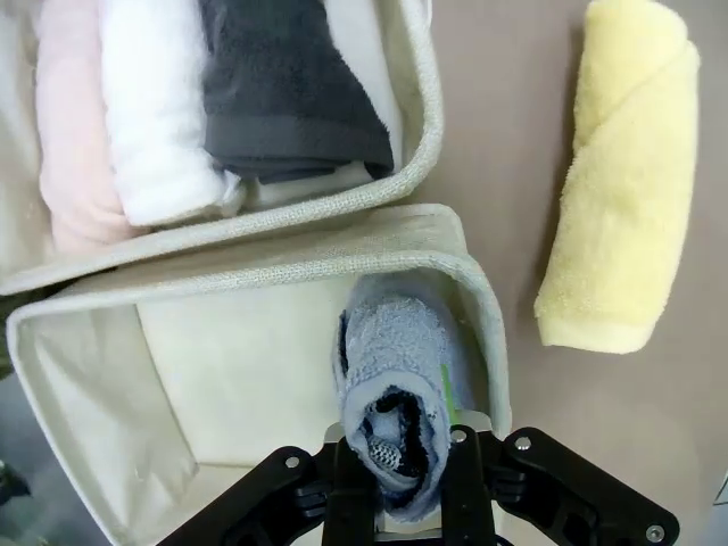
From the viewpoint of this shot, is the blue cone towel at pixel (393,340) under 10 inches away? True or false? true
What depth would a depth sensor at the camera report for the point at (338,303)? ~11.7 inches
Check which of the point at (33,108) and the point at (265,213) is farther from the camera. the point at (33,108)
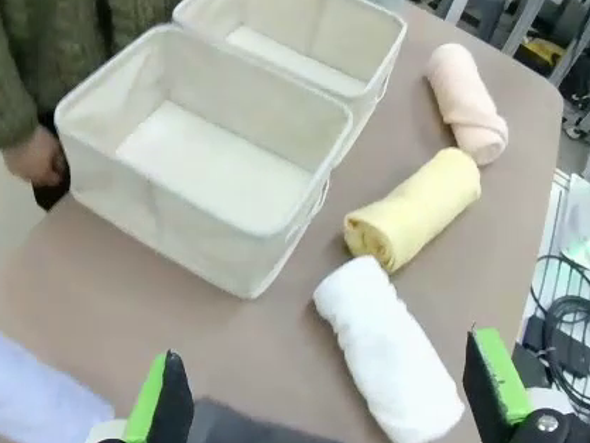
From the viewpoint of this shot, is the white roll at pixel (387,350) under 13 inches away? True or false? false
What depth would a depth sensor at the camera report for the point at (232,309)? ~22.6 inches
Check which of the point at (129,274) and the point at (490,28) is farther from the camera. the point at (490,28)
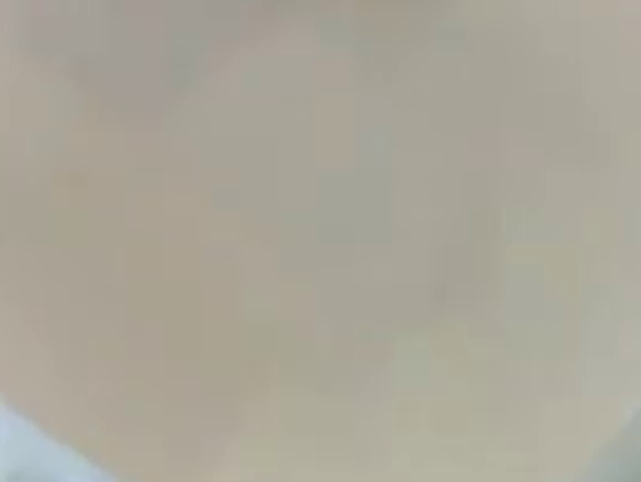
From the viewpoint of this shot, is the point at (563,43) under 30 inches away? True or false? true
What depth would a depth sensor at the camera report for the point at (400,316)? ~19.6 inches
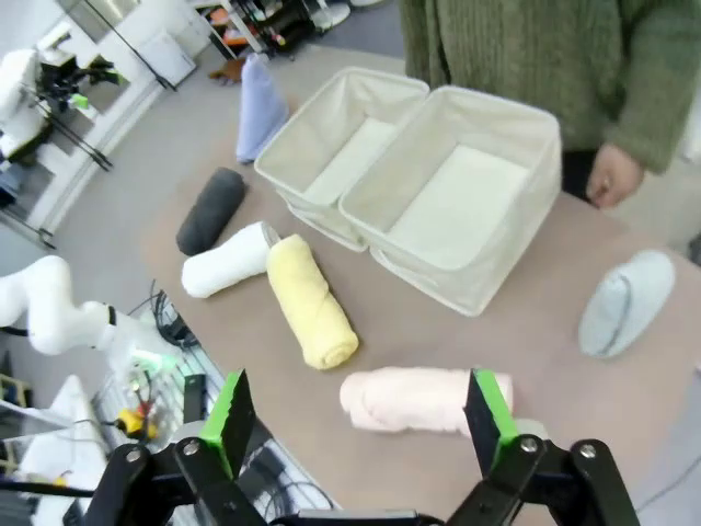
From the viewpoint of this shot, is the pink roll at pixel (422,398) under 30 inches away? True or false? true
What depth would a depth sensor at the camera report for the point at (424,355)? ~22.2 inches
